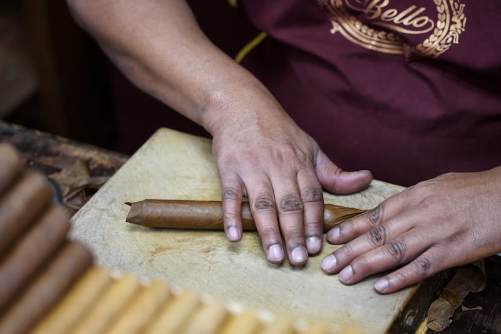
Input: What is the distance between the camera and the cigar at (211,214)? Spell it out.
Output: Seven hundred ninety-one millimetres
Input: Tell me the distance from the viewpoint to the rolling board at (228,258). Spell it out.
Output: Seven hundred seventy-nine millimetres
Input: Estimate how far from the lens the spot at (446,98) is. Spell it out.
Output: Eight hundred ninety-five millimetres
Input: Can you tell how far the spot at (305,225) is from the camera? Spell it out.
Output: Seven hundred eighty-four millimetres
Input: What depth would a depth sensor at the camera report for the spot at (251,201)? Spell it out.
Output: Seven hundred ninety-one millimetres
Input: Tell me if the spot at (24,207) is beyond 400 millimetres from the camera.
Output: Yes
